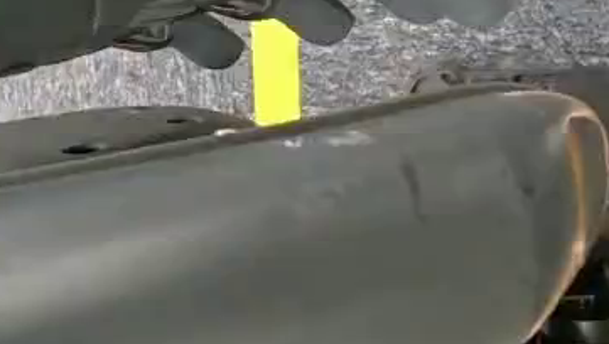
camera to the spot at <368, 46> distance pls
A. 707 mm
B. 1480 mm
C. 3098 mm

A. 707 mm

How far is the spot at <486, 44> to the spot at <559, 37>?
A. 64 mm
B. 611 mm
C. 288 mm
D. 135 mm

A. 64 mm

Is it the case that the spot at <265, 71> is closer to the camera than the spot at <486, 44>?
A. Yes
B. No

B. No

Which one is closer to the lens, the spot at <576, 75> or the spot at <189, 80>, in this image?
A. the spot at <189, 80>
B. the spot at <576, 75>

B. the spot at <576, 75>

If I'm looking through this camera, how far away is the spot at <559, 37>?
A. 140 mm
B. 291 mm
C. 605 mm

C. 605 mm

